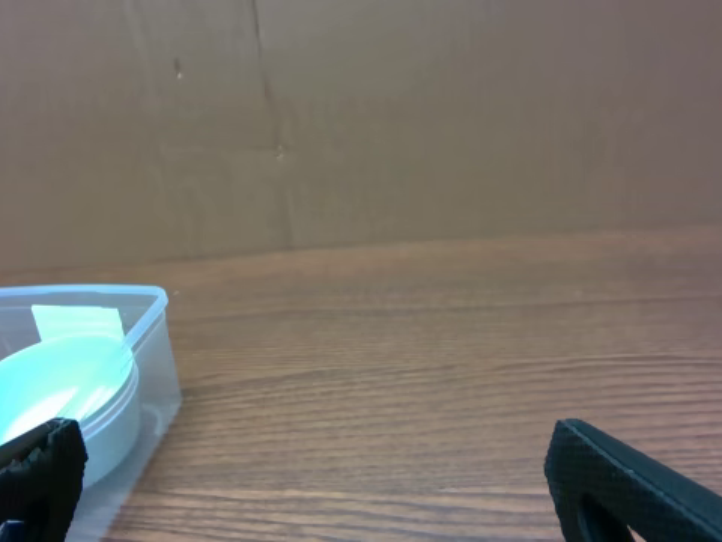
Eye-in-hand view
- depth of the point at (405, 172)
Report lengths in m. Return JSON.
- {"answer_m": 0.588}
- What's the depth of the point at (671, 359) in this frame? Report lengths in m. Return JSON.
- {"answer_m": 0.398}
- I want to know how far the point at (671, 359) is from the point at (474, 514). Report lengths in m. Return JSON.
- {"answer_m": 0.217}
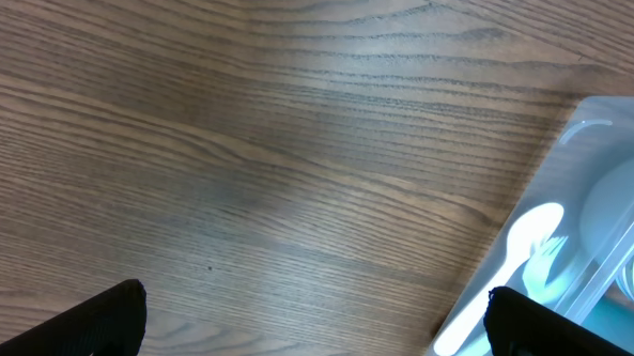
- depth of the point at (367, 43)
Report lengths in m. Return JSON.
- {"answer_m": 0.227}
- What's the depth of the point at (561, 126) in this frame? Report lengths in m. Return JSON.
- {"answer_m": 0.254}
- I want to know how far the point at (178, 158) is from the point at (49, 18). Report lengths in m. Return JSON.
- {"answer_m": 0.111}
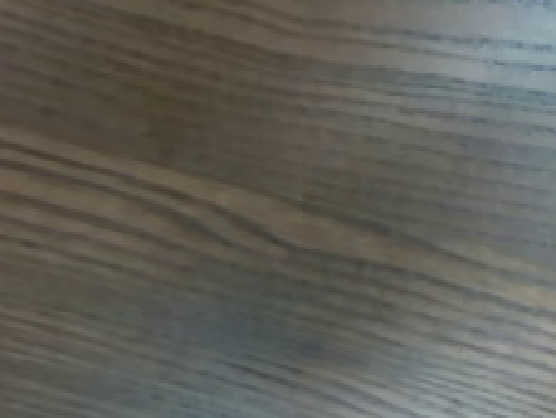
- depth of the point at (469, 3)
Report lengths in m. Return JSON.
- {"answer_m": 0.228}
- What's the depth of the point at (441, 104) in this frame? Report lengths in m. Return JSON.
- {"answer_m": 0.235}
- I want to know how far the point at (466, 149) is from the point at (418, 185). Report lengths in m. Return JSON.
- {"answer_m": 0.018}
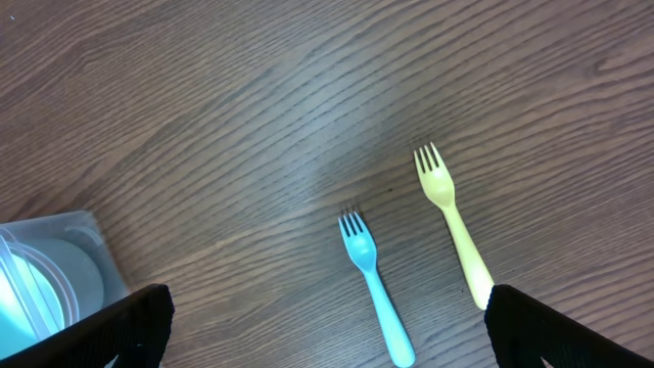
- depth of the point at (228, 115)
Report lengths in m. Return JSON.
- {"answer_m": 0.297}
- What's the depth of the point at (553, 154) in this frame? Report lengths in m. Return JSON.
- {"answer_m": 0.281}
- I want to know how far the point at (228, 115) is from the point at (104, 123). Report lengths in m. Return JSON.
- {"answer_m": 0.120}
